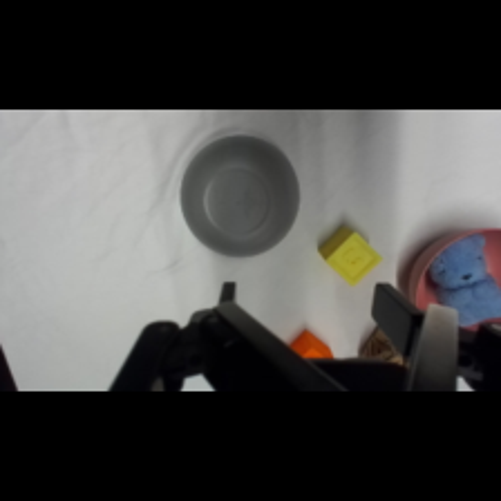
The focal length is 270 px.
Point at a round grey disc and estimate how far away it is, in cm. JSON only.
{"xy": [240, 193], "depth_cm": 34.2}
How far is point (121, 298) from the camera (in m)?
0.443
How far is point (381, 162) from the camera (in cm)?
38.5
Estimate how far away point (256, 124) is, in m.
0.375
